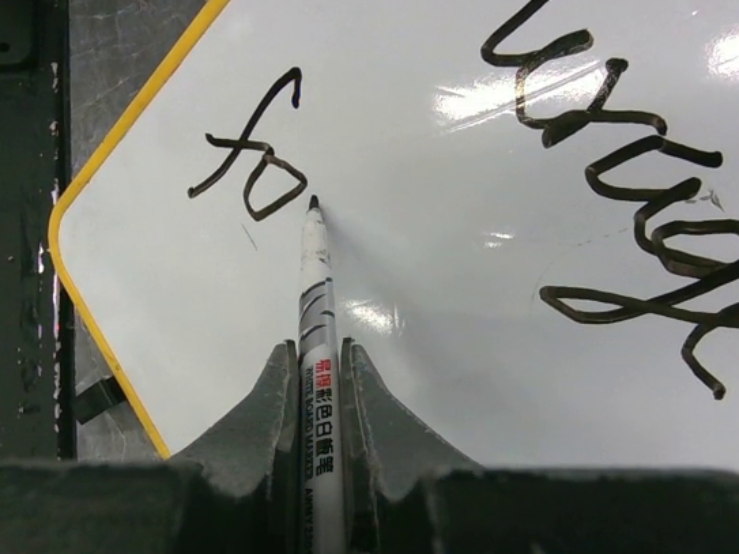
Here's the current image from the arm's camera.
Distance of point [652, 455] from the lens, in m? 0.158 m
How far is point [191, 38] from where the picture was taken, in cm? 19.8 cm
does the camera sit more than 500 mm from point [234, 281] No
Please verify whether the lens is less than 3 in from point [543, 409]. No
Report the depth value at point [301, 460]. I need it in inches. 3.0 in
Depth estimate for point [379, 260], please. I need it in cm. 18.4 cm
